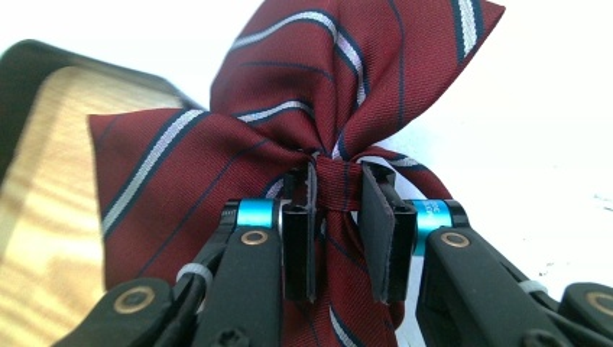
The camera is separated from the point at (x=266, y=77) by 102 millimetres.
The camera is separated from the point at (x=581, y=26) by 124 millimetres.
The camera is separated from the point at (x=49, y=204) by 150 millimetres.
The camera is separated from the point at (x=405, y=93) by 86 millimetres.
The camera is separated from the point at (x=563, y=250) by 118 millimetres.
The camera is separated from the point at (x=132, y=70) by 152 millimetres.
